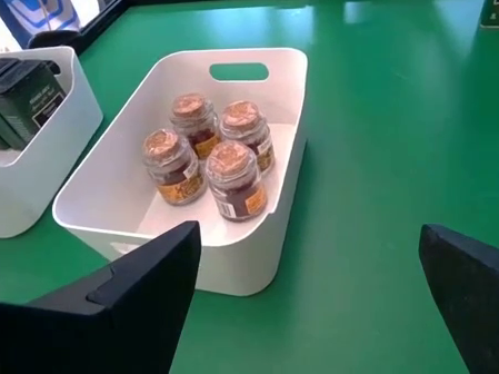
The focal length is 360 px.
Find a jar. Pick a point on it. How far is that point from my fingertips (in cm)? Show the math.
Where the fingertips would meet: pixel (302, 240), depth ≈ 11.0 cm
Jar: pixel (237, 186), depth ≈ 26.0 cm
Ahead = object depth - fingertip depth = 26.0 - 11.0 = 15.0 cm
Right of the fingertips ≈ -3.3 cm
Down from the fingertips ≈ -1.3 cm
Straight-line distance = √(ahead² + right² + down²) = √(15.0² + (-3.3)² + (-1.3)²) = 15.4 cm
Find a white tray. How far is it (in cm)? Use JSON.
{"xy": [111, 208], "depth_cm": 27.4}
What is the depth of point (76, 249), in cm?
30.3
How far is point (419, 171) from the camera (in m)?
0.301
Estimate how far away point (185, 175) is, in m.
0.287
